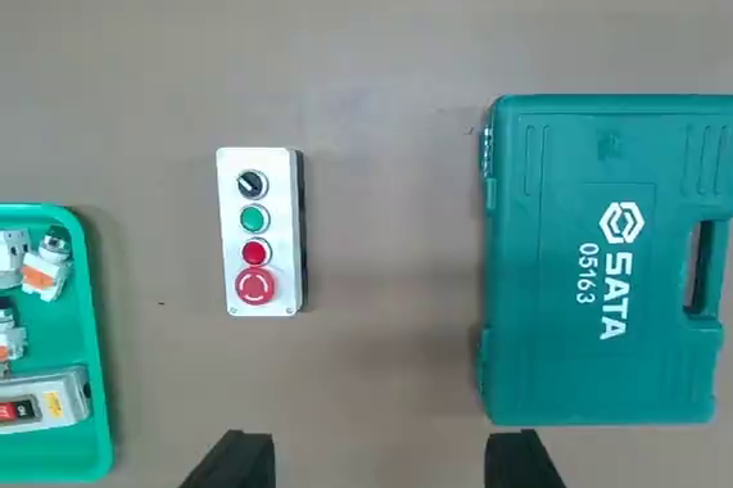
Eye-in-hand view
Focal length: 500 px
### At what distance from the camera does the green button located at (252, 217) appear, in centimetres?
48.4

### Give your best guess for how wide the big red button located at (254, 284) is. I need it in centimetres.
3.8

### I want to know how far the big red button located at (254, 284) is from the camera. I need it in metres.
0.490

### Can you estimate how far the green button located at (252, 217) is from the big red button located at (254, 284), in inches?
2.6

